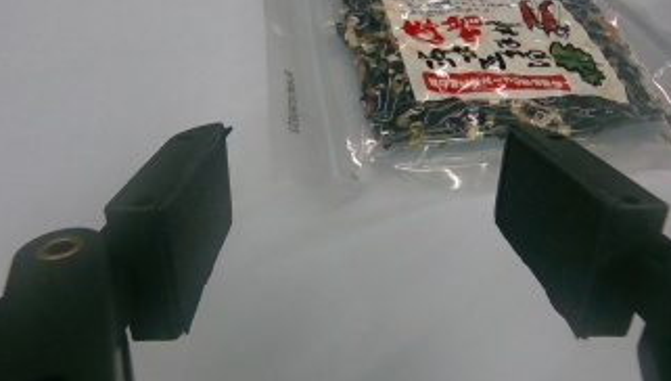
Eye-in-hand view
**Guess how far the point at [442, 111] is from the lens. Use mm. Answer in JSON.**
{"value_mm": 215}

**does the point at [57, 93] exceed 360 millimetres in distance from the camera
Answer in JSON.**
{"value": false}

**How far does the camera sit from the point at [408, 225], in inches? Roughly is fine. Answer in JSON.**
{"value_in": 8}

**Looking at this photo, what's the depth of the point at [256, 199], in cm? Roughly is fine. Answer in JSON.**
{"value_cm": 20}

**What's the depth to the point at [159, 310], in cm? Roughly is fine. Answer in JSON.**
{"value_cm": 8}

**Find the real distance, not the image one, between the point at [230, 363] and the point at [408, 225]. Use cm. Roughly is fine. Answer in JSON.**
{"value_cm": 9}

